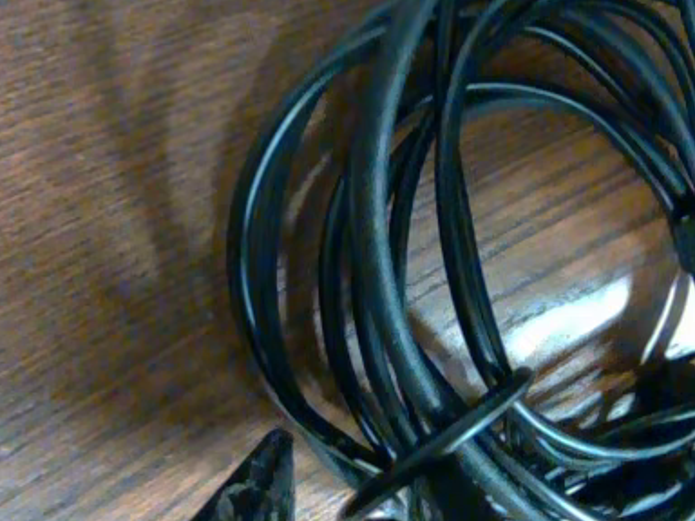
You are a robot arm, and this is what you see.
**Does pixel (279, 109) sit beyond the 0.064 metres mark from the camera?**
yep

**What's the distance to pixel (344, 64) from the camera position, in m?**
About 0.099 metres.

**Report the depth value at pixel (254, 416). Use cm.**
Its depth is about 10.6 centimetres.

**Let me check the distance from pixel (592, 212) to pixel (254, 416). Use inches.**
Approximately 3.4 inches.

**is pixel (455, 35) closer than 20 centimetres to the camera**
yep

